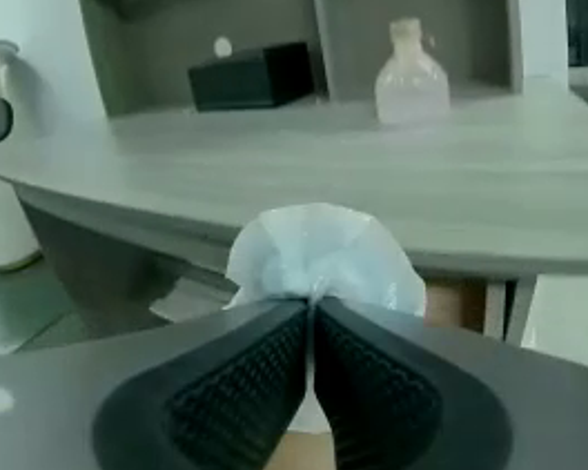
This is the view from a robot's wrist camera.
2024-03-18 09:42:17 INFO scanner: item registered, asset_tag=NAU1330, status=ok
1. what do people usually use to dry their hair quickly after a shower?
a hair dryer
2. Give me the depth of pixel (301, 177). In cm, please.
25.5
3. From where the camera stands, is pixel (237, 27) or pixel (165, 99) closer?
pixel (237, 27)
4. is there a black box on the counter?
yes, there is.
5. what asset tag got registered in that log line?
NAU1330
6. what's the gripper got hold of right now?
it's pinching something white, thin and crumpled, like a tissue or plastic bag.
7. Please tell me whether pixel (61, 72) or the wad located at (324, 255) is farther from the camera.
pixel (61, 72)
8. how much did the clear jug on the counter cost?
i can't tell its price from the photo.
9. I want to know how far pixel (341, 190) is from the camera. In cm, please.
22.3
